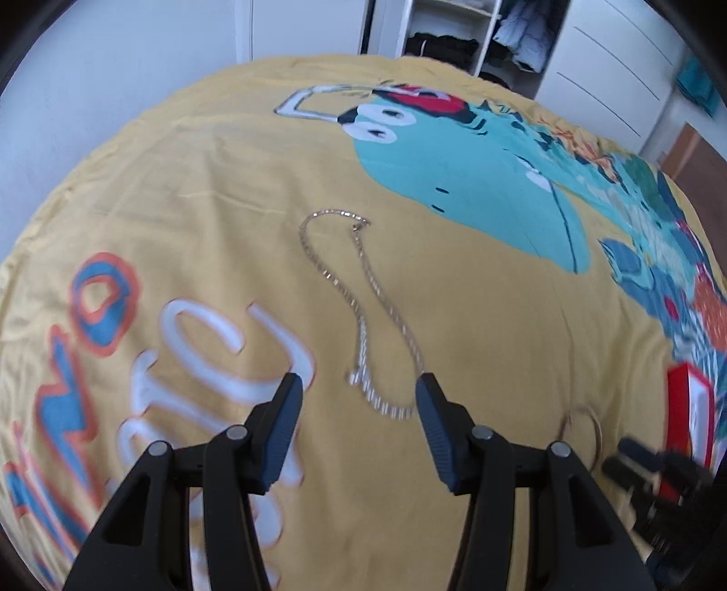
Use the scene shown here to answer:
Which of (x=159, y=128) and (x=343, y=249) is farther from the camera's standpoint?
(x=159, y=128)

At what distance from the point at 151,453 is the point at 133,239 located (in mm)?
214

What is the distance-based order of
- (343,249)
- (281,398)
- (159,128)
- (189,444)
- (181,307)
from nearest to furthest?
(281,398) < (189,444) < (181,307) < (343,249) < (159,128)

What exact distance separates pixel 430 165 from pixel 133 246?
313mm

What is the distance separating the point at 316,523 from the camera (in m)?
0.12

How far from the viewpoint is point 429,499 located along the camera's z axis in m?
0.13

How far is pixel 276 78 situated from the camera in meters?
0.43

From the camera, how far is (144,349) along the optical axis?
0.14 metres

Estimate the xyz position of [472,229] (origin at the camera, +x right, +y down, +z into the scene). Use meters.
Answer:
(0.103, -0.071, 0.234)

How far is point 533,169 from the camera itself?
33.5 centimetres

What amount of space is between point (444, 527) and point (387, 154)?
0.34 metres

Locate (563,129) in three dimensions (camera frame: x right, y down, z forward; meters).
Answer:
(0.648, -0.564, 0.571)

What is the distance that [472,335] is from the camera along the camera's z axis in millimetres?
185

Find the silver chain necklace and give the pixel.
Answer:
(364,313)

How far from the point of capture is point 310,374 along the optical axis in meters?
0.16

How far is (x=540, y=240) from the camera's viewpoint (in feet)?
0.81

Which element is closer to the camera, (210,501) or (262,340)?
(210,501)

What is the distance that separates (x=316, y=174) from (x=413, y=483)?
26.4 centimetres
